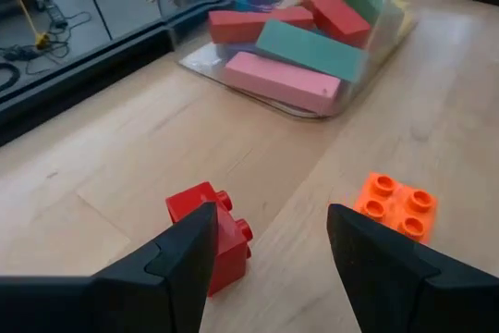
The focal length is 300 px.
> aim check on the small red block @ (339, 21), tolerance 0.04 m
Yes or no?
no
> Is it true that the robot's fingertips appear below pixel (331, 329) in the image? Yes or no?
no
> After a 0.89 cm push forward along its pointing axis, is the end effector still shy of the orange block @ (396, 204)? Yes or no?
yes
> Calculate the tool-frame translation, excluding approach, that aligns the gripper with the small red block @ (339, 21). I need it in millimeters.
59 mm right and 83 mm up
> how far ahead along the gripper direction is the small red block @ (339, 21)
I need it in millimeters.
approx. 144 mm
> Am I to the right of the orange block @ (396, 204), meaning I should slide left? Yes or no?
no
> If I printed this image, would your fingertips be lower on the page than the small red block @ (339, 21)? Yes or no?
yes
